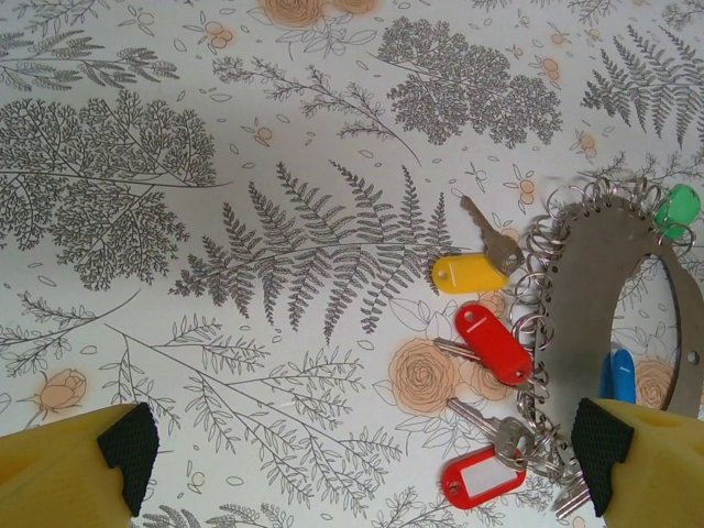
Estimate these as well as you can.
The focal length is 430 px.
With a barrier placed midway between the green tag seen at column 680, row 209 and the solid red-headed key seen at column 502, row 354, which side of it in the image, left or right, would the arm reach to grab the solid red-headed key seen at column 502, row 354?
Left.
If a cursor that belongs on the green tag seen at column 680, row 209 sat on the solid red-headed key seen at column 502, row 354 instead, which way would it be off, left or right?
Left.
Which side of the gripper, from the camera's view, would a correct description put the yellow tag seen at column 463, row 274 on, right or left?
Right.
